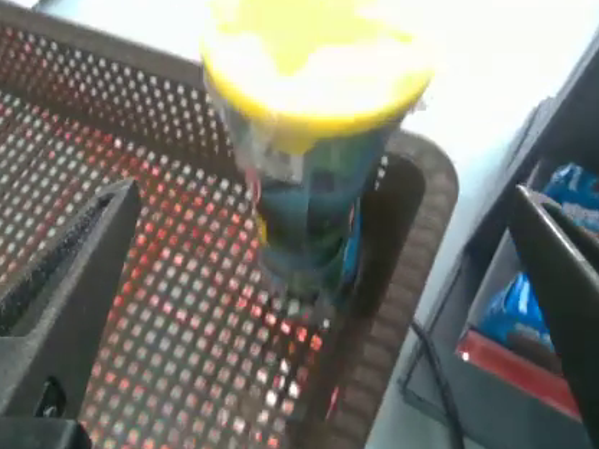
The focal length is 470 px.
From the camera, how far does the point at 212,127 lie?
1.070ft

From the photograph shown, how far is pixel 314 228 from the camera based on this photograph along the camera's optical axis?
16.8 cm

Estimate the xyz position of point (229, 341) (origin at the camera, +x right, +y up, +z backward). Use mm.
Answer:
(-47, -78, -312)

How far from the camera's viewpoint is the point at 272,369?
0.303 m

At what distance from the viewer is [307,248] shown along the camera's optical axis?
18.4 centimetres

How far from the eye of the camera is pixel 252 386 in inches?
11.79

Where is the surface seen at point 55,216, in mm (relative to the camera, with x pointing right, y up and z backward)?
(-186, 6, -351)

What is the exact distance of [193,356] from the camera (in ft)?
1.014

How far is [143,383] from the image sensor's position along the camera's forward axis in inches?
11.97

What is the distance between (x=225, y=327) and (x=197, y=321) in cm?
2.0

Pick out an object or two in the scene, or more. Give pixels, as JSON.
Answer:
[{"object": "can", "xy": [307, 148]}]

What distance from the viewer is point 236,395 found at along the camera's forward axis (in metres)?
0.298
